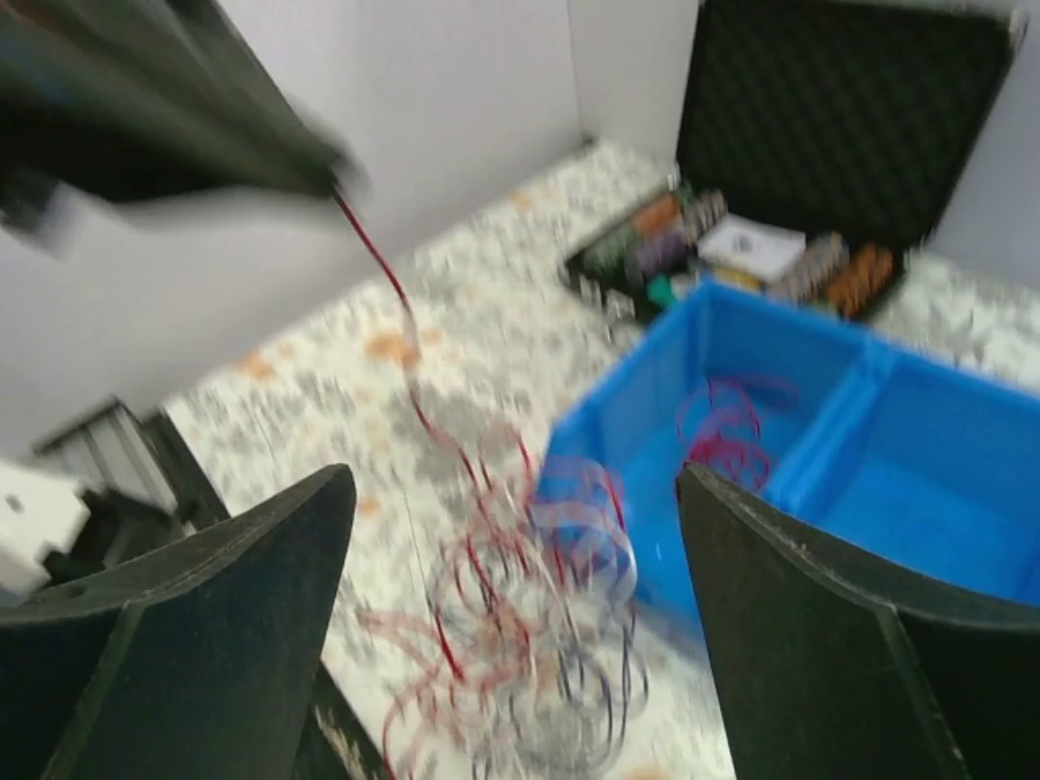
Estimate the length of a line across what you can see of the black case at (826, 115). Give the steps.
Physical size ≈ 30.2 cm
Endpoints: (693, 54), (959, 176)
Size in pixels = √((959 - 693)² + (176 - 54)²) = 293 px
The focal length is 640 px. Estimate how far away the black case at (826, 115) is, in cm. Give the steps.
Distance = focal length · physical size / size in pixels = 640 · 30.2 / 293 = 66.0 cm
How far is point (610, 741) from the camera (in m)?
0.413
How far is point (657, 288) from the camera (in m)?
0.649
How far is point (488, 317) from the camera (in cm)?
72.1
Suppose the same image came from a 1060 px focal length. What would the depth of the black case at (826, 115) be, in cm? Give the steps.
Distance = focal length · physical size / size in pixels = 1060 · 30.2 / 293 = 109.3 cm
